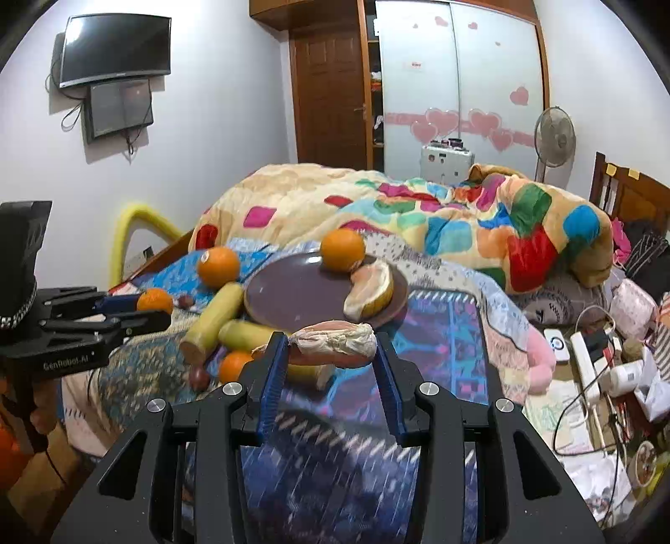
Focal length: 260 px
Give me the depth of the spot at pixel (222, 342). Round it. Roughly 9 inches.
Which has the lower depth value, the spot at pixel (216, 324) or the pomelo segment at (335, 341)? That would be the pomelo segment at (335, 341).
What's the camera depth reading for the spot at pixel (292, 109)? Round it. Depth: 96 inches.
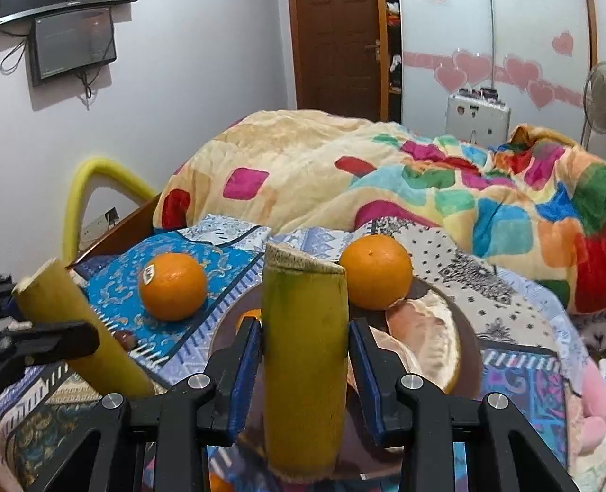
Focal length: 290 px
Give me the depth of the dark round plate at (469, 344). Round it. Roughly 7 inches.
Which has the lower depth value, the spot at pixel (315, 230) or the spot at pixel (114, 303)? That would be the spot at pixel (114, 303).
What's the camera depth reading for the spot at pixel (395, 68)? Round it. Depth: 65 inches.
